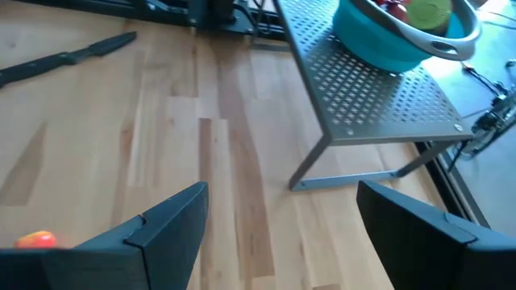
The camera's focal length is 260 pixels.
Query: To get the tool pointing straight at the knife, which way do I go and by how much in mm?
Result: left 339 / up 26
Query: Would the gripper have to move left or right to meet the grey perforated metal stand at pixel (379, 107)?
Result: right
Query: Along the tool's pointing axis, how far past the tip is the grey perforated metal stand at pixel (379, 107) in mm? Leave out the unit.
Result: 216
